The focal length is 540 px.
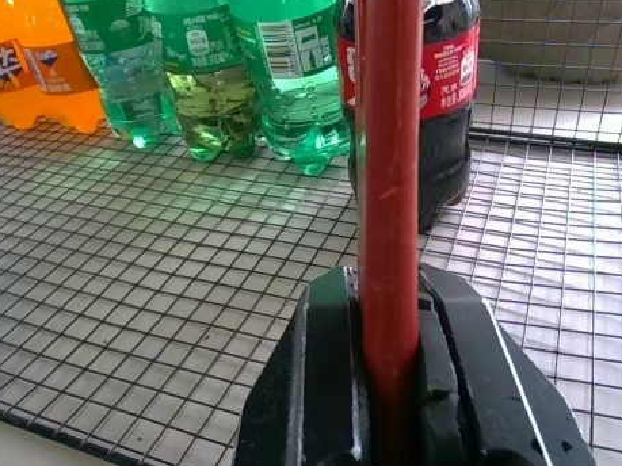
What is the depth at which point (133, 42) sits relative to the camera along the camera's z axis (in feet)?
1.071

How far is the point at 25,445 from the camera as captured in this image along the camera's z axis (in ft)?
0.632

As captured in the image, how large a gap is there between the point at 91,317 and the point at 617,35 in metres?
0.373

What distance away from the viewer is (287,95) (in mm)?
286

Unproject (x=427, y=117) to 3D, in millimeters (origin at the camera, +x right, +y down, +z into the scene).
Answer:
(50, -50, 228)

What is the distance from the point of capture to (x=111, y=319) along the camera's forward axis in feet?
0.781

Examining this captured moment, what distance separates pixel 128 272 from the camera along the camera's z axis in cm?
26.2

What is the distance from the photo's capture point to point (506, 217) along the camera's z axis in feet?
0.878

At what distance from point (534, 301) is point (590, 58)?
20.5 cm

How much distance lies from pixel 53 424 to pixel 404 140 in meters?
0.190

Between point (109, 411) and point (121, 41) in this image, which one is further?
point (121, 41)

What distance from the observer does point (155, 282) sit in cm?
25.5

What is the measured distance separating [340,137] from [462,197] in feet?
0.258

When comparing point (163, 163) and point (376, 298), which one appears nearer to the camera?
point (376, 298)

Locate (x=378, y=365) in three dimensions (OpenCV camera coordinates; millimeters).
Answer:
(8, 16, 65)

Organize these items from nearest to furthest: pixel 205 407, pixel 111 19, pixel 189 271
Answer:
pixel 205 407 → pixel 189 271 → pixel 111 19

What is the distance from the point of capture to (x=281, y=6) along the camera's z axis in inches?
10.11

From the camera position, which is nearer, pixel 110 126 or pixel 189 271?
pixel 189 271

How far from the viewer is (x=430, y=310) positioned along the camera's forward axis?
2.94 inches

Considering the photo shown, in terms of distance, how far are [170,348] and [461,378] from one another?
0.176m

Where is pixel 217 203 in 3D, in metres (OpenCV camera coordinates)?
(-0.053, -0.017, 0.305)

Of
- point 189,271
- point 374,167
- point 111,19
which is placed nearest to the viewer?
point 374,167
